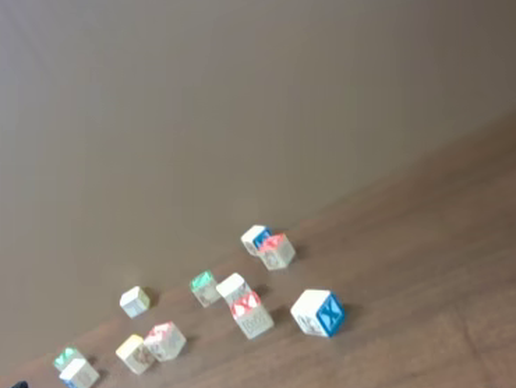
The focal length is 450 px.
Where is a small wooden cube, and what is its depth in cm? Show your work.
Location: (163, 342)
Endpoints: (152, 329), (177, 354)
Size in pixels = √((177 − 152)² + (354 − 329)²) = 35 px
True size ≈ 4.2 cm
Depth = focal length × true size ÷ size in pixels = 450 × 4.2 ÷ 35 = 54.0 cm
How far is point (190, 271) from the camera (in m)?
0.69
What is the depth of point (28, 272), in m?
0.70
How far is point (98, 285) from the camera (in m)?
0.71
